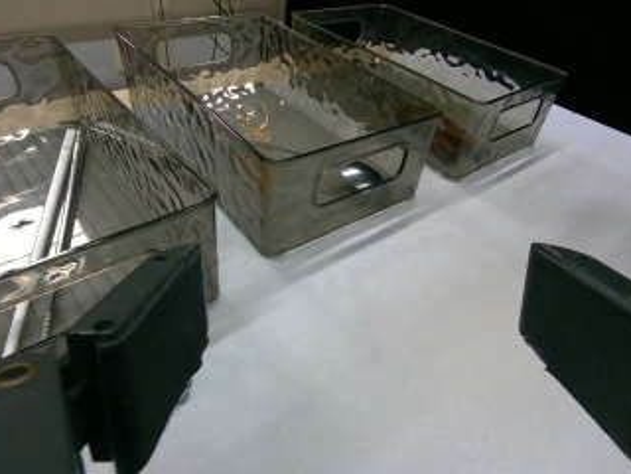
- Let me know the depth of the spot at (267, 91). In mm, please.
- I'd estimate 492 millimetres.
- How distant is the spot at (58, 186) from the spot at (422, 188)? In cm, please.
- Around 28.7 centimetres.
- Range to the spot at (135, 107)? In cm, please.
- Roughly 41.6 centimetres from the viewpoint.
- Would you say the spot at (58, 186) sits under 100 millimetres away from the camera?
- nope
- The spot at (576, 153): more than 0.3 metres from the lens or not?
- yep
